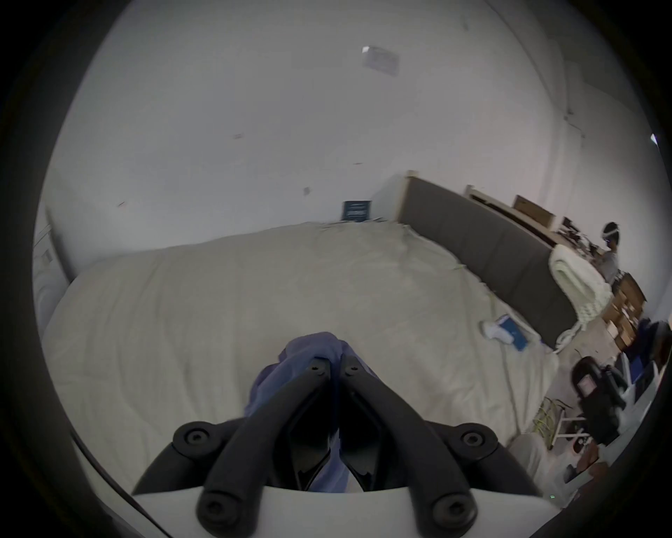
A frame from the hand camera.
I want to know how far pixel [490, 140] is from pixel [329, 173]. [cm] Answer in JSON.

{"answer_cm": 163.3}

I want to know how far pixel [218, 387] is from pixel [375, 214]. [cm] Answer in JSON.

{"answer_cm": 118.2}

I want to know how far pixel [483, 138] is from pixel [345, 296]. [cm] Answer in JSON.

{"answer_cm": 185.1}

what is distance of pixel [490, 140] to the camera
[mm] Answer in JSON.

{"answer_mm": 1206}

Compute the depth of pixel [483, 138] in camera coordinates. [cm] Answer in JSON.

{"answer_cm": 116.7}

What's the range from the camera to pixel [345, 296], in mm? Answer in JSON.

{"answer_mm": 599}

